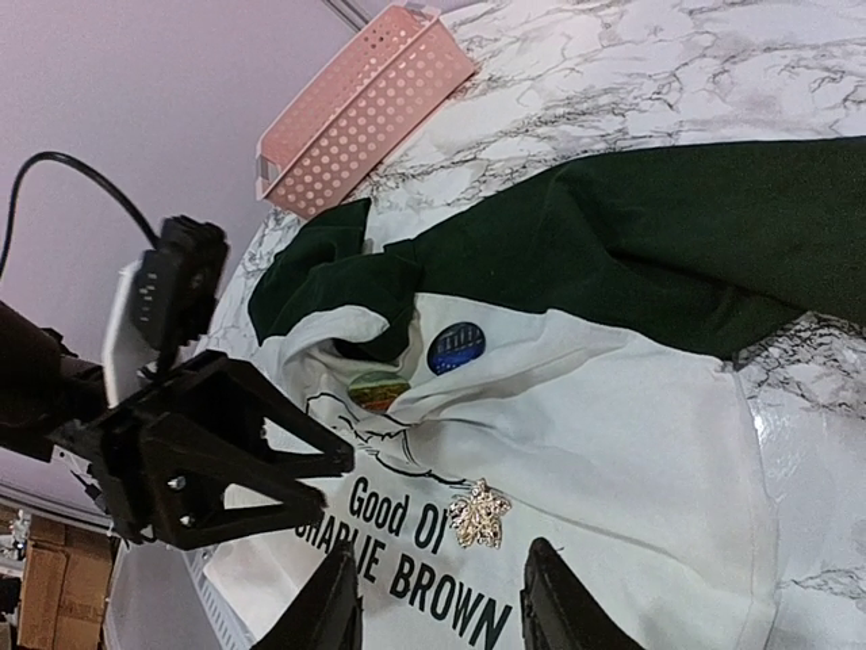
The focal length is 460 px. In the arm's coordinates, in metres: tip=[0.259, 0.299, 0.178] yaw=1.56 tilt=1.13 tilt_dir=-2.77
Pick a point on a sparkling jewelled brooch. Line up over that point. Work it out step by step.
Sparkling jewelled brooch: pixel (476, 513)
Where the gripper would land: (628, 557)
Offset right in the picture ≈ -0.085 m
Offset up in the picture ≈ 0.037 m
Picture right, in the arm's axes = (cos(yaw), sin(yaw)) = (cos(1.56), sin(1.56)) = (0.011, 1.000)
Picture up, in the arm's axes = (-sin(yaw), cos(yaw)) = (-1.000, 0.011)
Move = offset right * picture right + offset up * picture up = -0.085 * (0.011, 1.000) + 0.037 * (-1.000, 0.011) = (-0.038, -0.085) m
Goal = tip + move = (0.259, 0.299) + (-0.038, -0.085) = (0.221, 0.214) m
Length of the move = sqrt((-0.038)^2 + (-0.085)^2) = 0.093 m
Lined up before moving (within 0.02 m)? 0.093 >= 0.02, so no
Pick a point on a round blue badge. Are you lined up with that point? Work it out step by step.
Round blue badge: pixel (462, 341)
Where the gripper would land: (628, 557)
Offset right in the picture ≈ -0.087 m
Offset up in the picture ≈ 0.152 m
Picture right, in the arm's axes = (cos(yaw), sin(yaw)) = (cos(1.56), sin(1.56)) = (0.011, 1.000)
Picture up, in the arm's axes = (-sin(yaw), cos(yaw)) = (-1.000, 0.011)
Move = offset right * picture right + offset up * picture up = -0.087 * (0.011, 1.000) + 0.152 * (-1.000, 0.011) = (-0.153, -0.085) m
Goal = tip + move = (0.259, 0.299) + (-0.153, -0.085) = (0.106, 0.214) m
Length of the move = sqrt((-0.153)^2 + (-0.085)^2) = 0.175 m
Lined up (within 0.02 m)? 0.175 >= 0.02, so no
